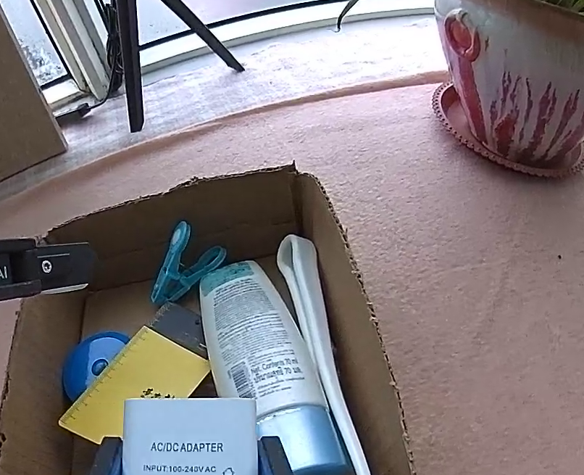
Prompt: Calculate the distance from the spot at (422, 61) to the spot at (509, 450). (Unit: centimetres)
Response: My estimate is 40.4 cm.

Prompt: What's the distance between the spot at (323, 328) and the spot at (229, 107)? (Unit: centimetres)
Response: I'd say 27.7 cm.

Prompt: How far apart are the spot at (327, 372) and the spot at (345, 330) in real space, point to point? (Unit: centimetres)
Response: Approximately 2.5 cm.

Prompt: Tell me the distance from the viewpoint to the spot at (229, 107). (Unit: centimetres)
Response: Estimated at 42.1 cm.

